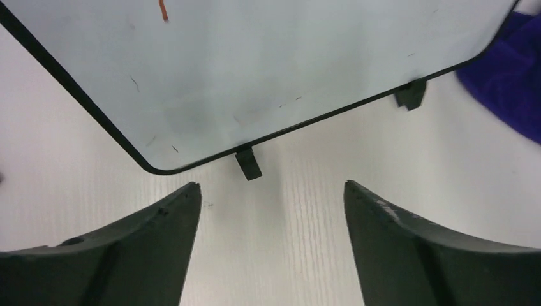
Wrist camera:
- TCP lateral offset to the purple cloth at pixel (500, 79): 20.9 cm to the right
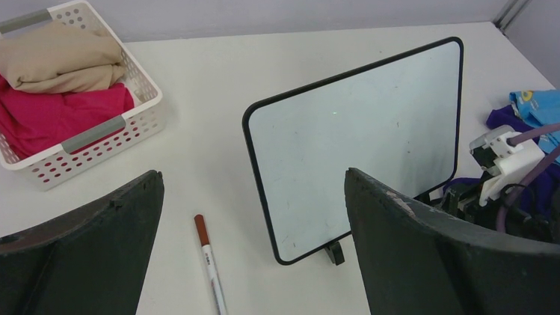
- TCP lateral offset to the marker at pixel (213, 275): 5.1 cm to the left
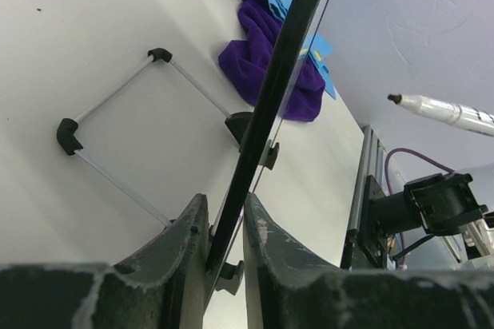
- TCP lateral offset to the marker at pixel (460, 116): 10.3 cm to the right
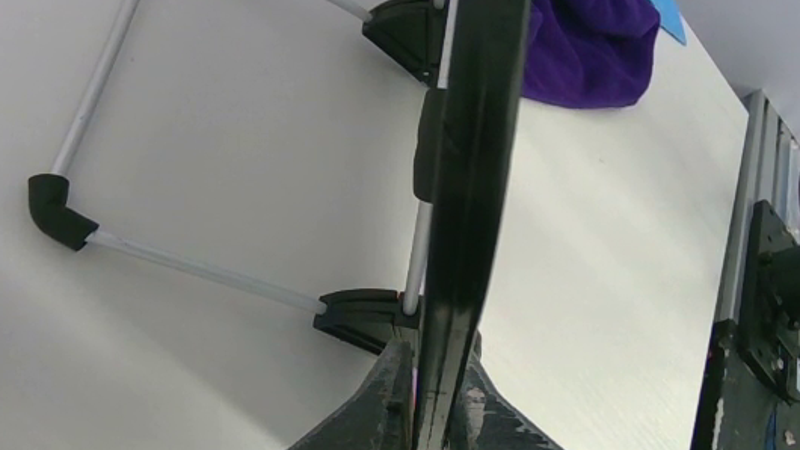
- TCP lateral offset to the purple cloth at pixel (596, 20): 11.4 cm to the right
